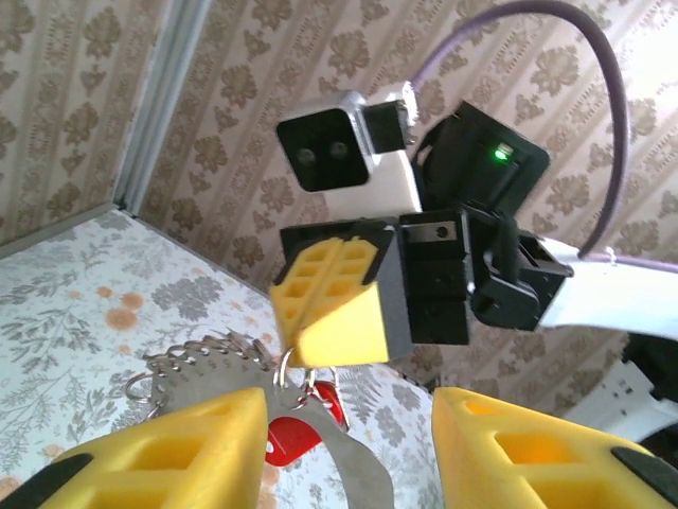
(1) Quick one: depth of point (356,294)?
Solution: Roughly 15.7cm
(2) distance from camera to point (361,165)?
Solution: Roughly 20.2cm
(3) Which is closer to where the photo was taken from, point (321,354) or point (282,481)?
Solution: Point (321,354)
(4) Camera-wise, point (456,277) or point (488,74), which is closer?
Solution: Point (456,277)
